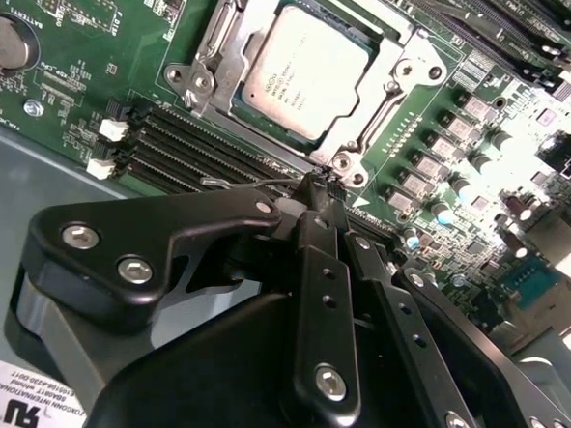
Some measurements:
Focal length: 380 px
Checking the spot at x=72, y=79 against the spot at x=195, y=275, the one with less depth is the spot at x=195, y=275.
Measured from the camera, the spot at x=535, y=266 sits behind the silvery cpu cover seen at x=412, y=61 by 0.044 m.
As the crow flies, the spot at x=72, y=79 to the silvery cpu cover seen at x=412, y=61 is 0.145 m.
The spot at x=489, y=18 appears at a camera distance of 0.145 m.
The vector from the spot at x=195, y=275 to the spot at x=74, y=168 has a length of 0.120 m.
